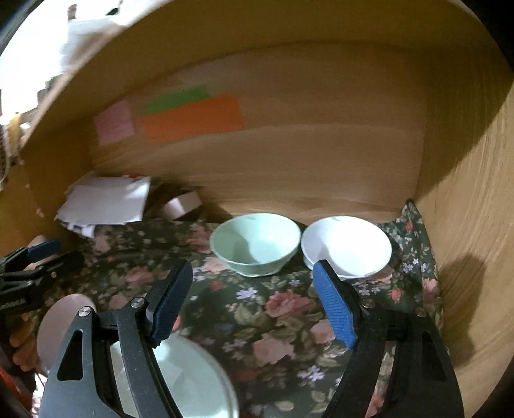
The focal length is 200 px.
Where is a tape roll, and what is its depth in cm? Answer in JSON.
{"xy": [183, 203], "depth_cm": 35.1}
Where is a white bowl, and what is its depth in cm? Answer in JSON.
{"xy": [347, 246], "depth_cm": 31.7}
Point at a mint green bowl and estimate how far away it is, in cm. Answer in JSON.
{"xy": [257, 244], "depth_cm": 37.3}
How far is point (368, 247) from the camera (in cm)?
28.7
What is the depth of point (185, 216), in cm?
36.8
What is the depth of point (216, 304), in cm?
26.6
